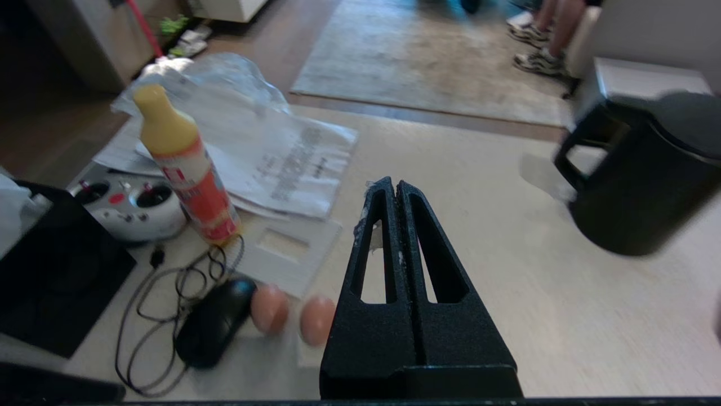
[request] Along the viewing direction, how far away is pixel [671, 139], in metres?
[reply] 0.390 m
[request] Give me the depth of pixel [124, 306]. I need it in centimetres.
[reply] 46.1 cm
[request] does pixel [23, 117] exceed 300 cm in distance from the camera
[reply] no
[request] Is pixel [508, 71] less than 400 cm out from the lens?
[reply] yes
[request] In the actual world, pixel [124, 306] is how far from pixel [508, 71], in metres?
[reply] 2.239 m
